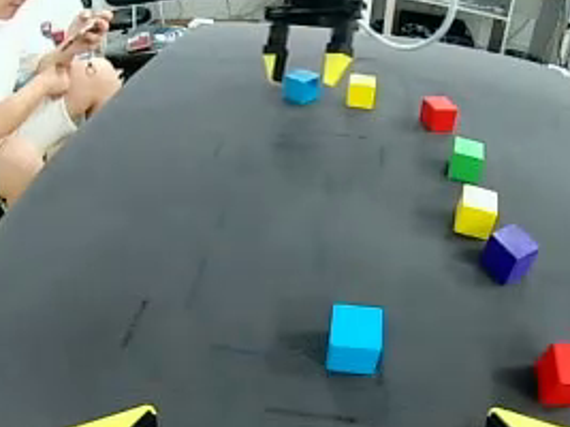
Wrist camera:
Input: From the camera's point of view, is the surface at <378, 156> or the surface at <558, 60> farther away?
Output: surface at <558, 60>
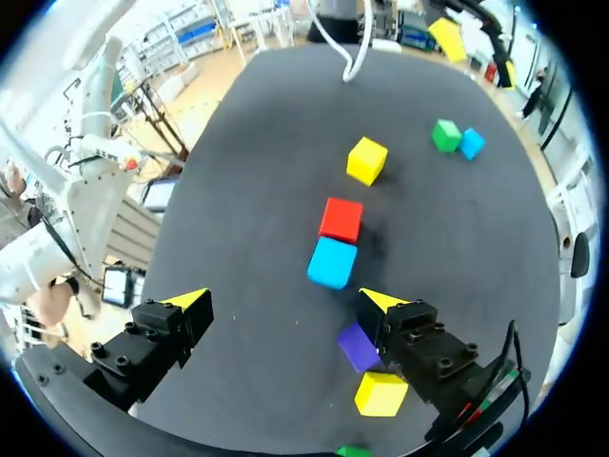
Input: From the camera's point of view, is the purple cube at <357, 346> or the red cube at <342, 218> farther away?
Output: red cube
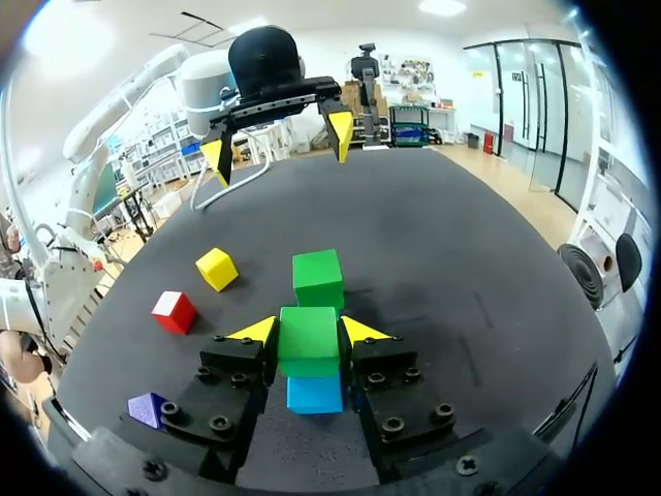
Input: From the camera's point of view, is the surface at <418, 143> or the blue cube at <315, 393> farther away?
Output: surface at <418, 143>
